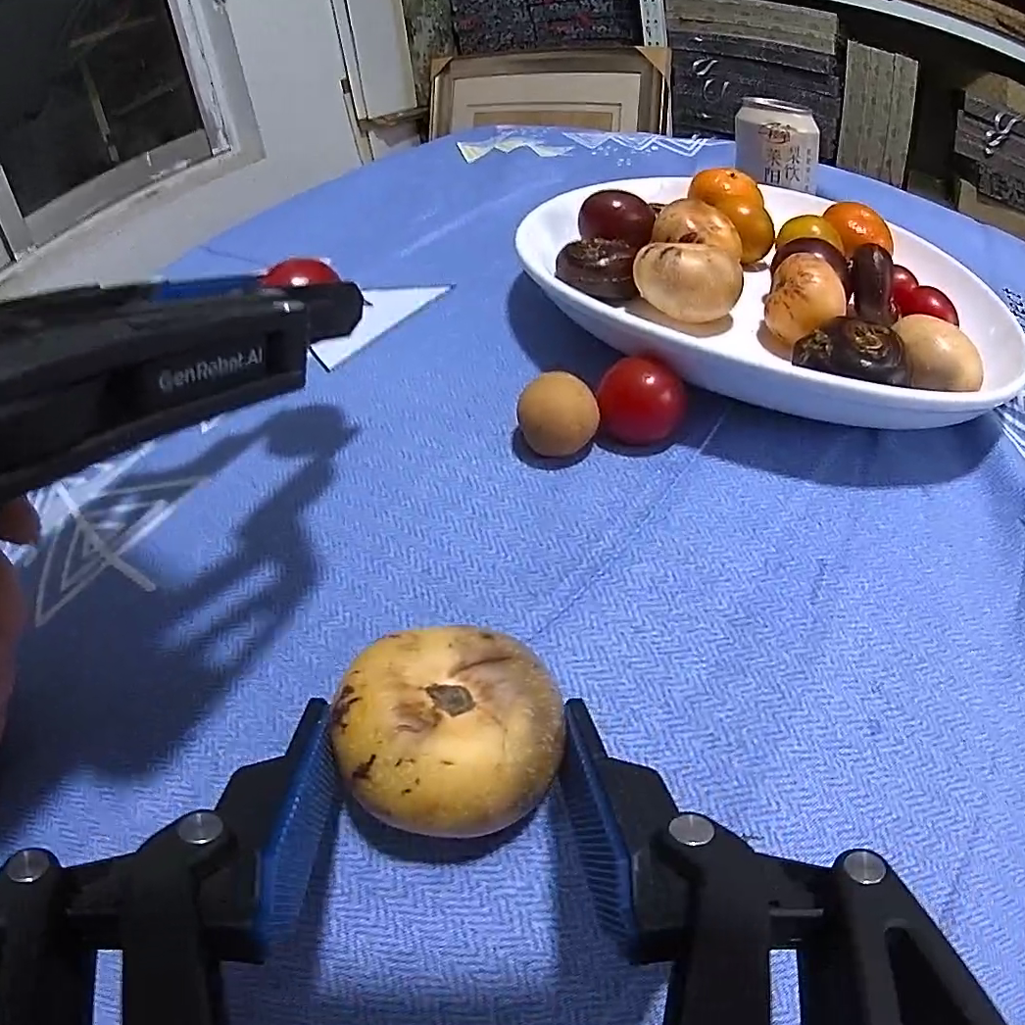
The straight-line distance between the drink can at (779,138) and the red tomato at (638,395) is 0.317 m.
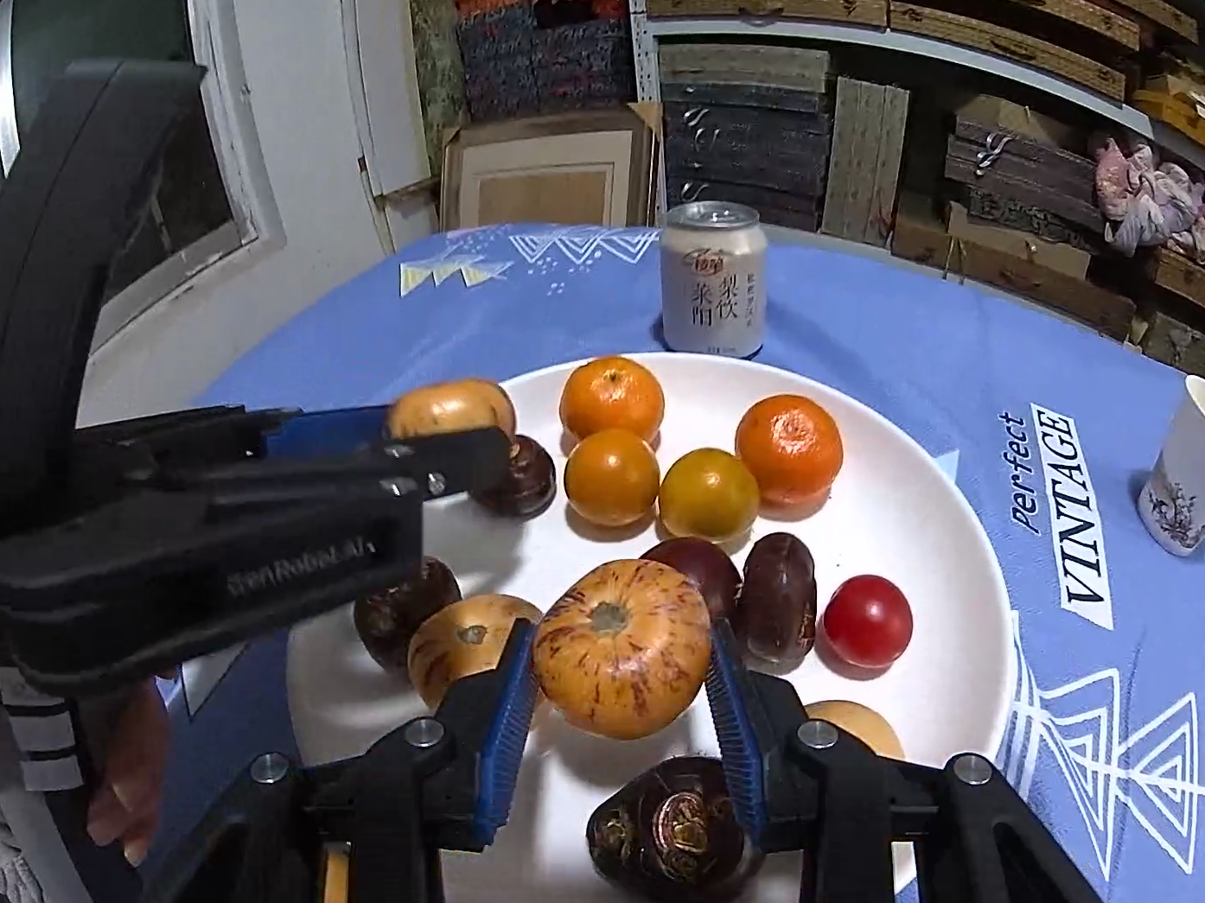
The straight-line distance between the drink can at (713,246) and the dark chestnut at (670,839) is 0.275 m.
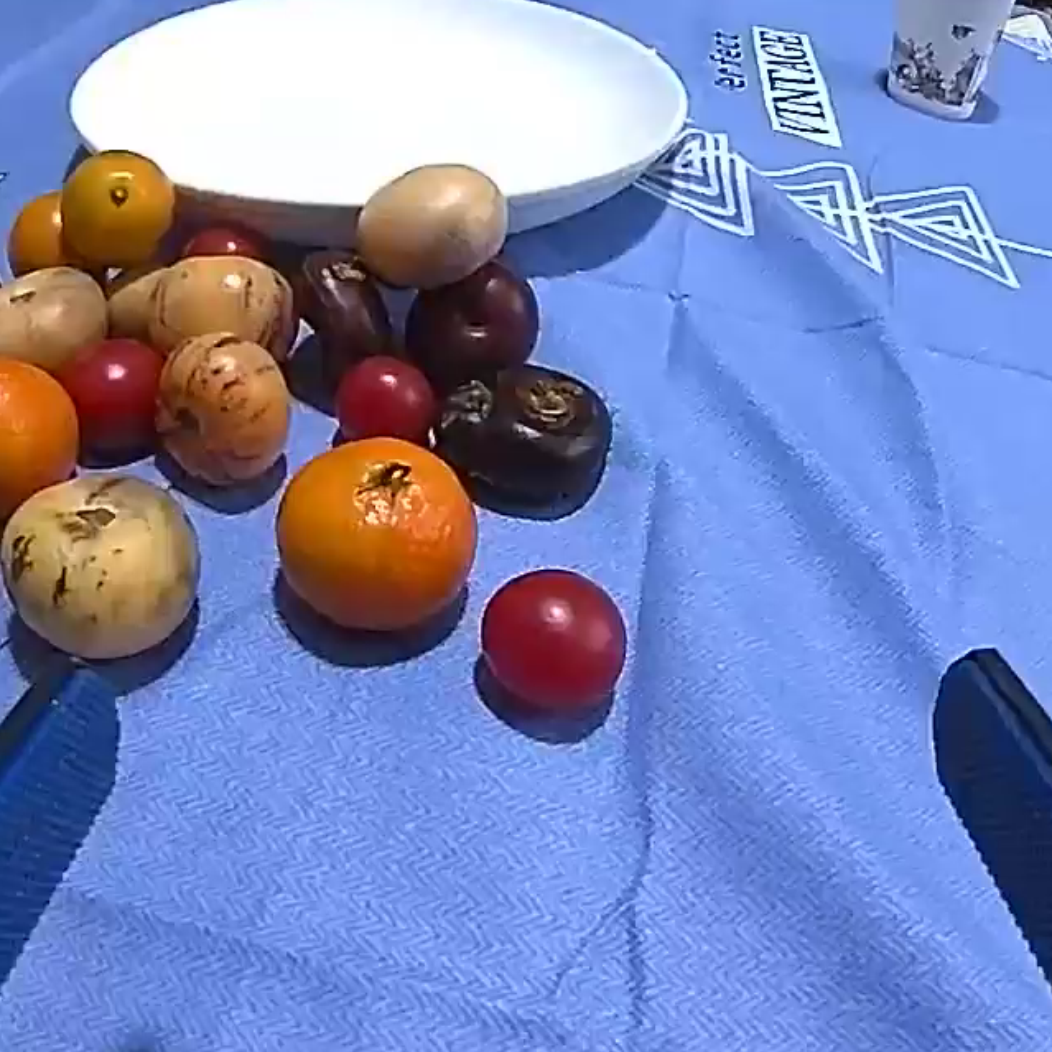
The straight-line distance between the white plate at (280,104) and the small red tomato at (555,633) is 0.321 m.
